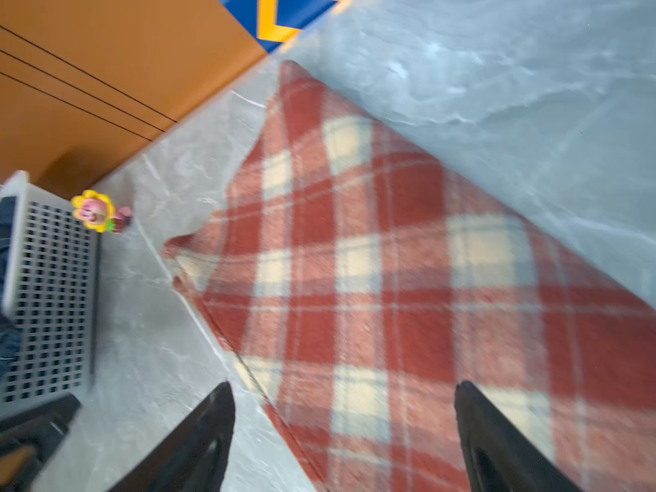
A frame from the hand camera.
[request] quick q: point (36, 102) farther from cam than point (292, 258)?
[reply] yep
[request] Which is at less depth: point (523, 315) or point (24, 440)?
[reply] The nearer to the camera, of point (523, 315) and point (24, 440), is point (523, 315).
[request] does point (115, 97) exceed 300 millimetres in distance from the camera
[reply] yep
